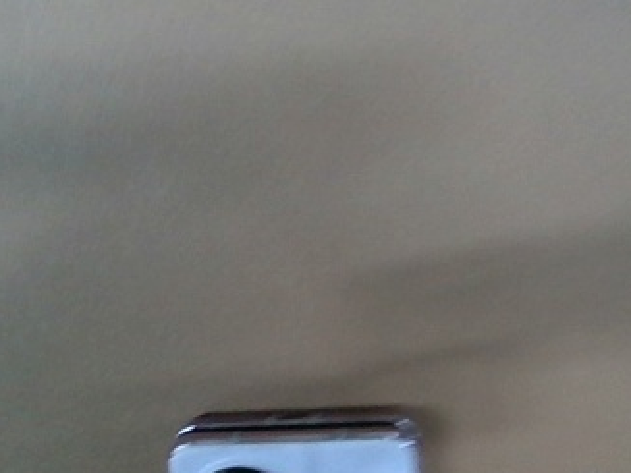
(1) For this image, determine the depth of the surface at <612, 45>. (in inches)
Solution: 7.5in, roughly.
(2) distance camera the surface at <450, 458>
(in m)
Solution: Maybe 0.237m.
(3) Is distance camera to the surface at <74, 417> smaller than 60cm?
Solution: Yes
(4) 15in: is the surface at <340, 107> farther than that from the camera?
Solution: No
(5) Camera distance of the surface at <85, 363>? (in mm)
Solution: 241mm, roughly.
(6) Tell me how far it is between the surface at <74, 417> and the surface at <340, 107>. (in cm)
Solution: It's about 13.2cm.
